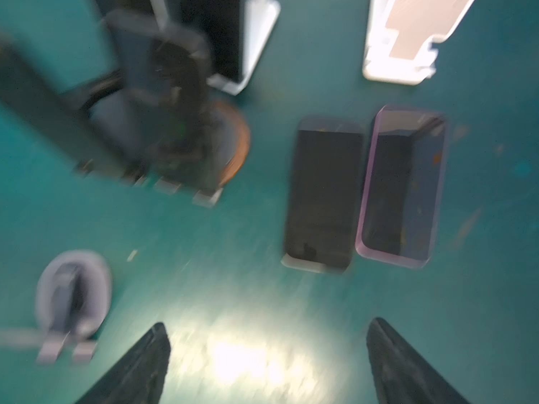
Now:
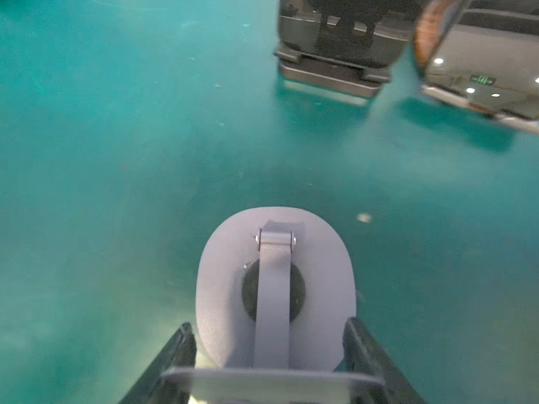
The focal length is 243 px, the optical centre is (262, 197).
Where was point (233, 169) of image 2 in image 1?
[67, 235]
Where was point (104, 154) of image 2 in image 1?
out of view
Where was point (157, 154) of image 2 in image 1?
[25, 231]
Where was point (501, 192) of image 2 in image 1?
[207, 233]
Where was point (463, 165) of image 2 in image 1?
[189, 219]
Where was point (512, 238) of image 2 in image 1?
[208, 258]
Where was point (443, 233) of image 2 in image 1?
[174, 259]
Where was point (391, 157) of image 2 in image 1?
[151, 219]
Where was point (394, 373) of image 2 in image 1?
on the gripper
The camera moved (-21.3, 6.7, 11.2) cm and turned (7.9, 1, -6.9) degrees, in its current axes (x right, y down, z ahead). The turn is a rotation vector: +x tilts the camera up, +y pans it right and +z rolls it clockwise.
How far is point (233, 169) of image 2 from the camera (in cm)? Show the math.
In image 1: (67, 235)
Lens distortion: small
Corrected for the turn = (67, 235) rotated by (-7.9, -1, 6.9) degrees = (50, 246)
Parallax in x = 50 − 233 = -183 px
Pixels from centre = 50 − 262 = -212 px
Depth = (focal length × move right − pixels from centre × move ahead) ÷ parallax = (243 × (-21.3) − (-212) × 11.2) ÷ (-183) = (-5175.9 − (-2374.4)) ÷ (-183) = -2801.5 ÷ (-183) = 15.3 cm
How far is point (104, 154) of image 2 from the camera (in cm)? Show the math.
In image 1: out of view, so can't triangulate
Estimated depth ≈ 15.5 cm
